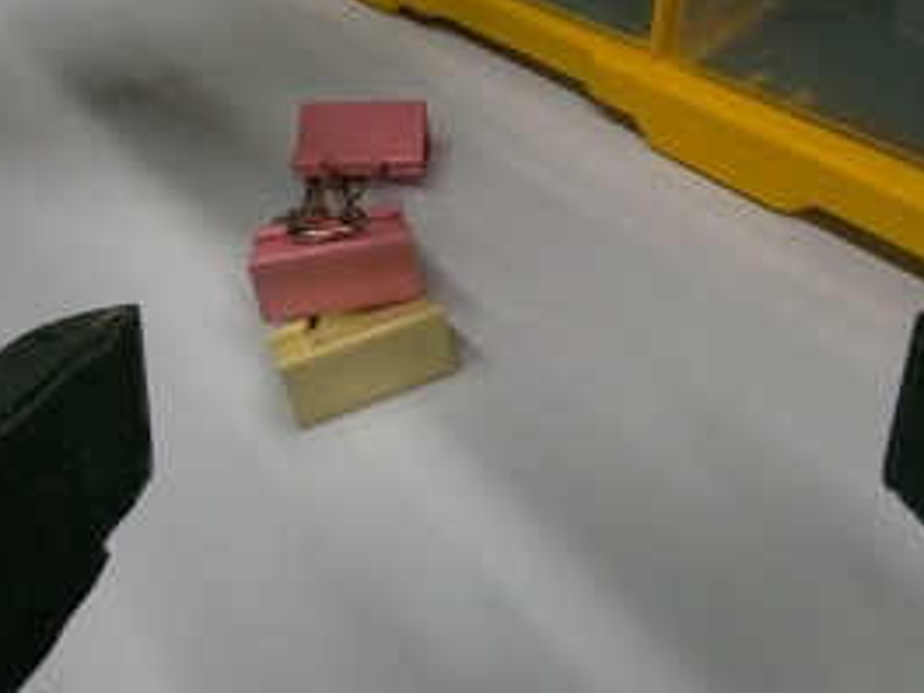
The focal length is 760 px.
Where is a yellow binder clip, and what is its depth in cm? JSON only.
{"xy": [369, 362], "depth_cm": 18.2}
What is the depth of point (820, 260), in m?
0.211
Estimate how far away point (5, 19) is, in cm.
36.0
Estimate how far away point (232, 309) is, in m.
0.215
